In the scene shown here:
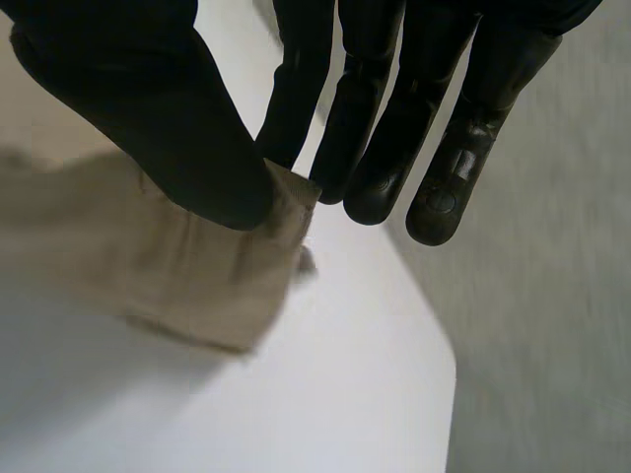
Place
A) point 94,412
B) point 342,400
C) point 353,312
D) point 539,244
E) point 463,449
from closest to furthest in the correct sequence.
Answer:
point 94,412 < point 342,400 < point 353,312 < point 539,244 < point 463,449

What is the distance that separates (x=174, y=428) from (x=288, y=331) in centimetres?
12.6

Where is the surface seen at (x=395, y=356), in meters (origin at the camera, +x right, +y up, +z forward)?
(0.100, -0.147, 0.464)

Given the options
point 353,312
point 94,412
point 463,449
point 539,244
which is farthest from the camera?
point 463,449

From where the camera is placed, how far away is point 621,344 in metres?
0.55

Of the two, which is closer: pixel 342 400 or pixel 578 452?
pixel 342 400

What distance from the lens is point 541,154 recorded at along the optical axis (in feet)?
1.77

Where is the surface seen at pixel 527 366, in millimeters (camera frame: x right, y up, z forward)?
(342, -210, 610)

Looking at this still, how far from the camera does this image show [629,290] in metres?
0.53

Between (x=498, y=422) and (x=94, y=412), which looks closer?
(x=94, y=412)

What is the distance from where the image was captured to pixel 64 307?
0.602ft

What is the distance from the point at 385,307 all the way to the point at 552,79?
0.38m

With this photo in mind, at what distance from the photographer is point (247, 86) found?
1.599ft

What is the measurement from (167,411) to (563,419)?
653mm

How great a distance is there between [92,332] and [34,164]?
0.312ft

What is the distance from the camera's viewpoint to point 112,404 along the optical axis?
0.18 meters

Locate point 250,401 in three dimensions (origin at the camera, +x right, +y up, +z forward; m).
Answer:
(-0.039, -0.109, 0.250)

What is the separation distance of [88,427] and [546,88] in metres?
0.61

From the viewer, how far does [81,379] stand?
176mm

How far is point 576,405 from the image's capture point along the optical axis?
23.36 inches

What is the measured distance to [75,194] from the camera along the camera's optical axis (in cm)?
21.3

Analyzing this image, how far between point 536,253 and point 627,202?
127 millimetres

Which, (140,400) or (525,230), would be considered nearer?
(140,400)
